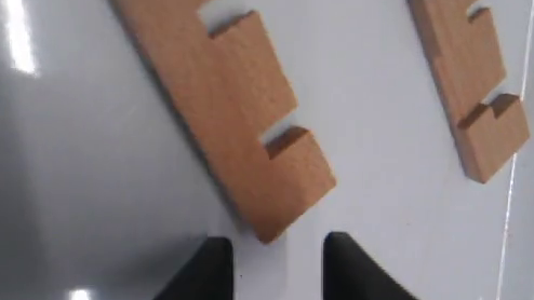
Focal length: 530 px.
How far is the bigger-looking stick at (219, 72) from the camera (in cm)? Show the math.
True size ≈ 2.6 cm
Endpoints: (167, 99), (273, 46)
Size in the image = √((273 - 167)² + (99 - 46)²) = 119 px
Depth = focal length × true size / size in the image = 530 × 2.6 / 119 = 11.6 cm
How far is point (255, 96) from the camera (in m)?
0.119
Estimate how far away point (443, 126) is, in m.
0.166
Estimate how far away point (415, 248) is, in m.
0.175
